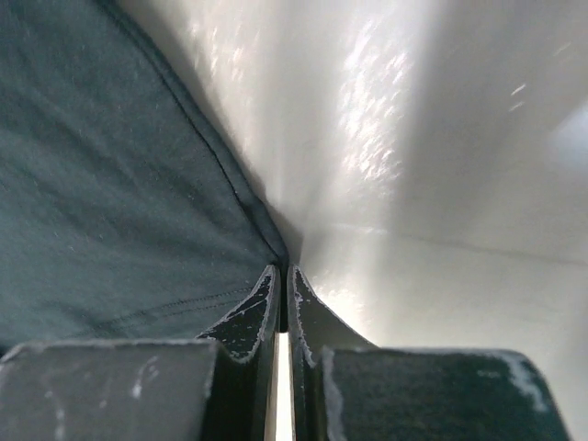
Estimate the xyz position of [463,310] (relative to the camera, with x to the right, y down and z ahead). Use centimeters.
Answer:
(7.8, 4.0, 16.5)

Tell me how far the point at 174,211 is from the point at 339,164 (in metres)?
0.066

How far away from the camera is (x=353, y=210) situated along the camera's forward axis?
0.140 m

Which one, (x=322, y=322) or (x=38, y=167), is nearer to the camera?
(x=322, y=322)

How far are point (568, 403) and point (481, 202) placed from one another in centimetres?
14.6

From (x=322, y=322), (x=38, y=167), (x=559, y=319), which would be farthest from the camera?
(x=559, y=319)

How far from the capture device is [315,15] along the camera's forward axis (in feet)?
0.351

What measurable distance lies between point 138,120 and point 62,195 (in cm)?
4.6

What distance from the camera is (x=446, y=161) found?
129 millimetres

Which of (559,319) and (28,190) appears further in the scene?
(559,319)

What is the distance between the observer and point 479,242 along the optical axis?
0.146 m

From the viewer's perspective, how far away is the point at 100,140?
5.08 inches

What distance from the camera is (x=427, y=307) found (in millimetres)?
164

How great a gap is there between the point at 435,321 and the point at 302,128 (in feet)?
0.362

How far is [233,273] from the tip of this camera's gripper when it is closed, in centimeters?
2.2

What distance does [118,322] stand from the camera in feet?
0.569

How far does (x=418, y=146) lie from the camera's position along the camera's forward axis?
127 millimetres

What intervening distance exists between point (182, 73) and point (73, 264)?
9.8 centimetres

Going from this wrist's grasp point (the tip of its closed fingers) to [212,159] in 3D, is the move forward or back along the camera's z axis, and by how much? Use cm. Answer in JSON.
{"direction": "back", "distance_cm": 1.9}

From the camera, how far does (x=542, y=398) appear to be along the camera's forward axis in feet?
0.106

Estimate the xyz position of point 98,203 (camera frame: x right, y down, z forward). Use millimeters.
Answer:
(-76, -8, 140)

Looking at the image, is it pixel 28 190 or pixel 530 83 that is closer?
pixel 530 83

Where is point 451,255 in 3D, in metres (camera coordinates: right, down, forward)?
(0.066, 0.013, 0.150)

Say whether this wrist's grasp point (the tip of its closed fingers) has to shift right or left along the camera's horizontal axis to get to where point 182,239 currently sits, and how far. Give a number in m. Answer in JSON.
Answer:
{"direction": "left", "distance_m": 0.041}

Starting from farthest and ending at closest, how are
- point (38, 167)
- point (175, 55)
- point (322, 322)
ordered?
1. point (38, 167)
2. point (175, 55)
3. point (322, 322)

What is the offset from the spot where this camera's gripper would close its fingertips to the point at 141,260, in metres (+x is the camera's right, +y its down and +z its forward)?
(-0.061, -0.004, 0.003)
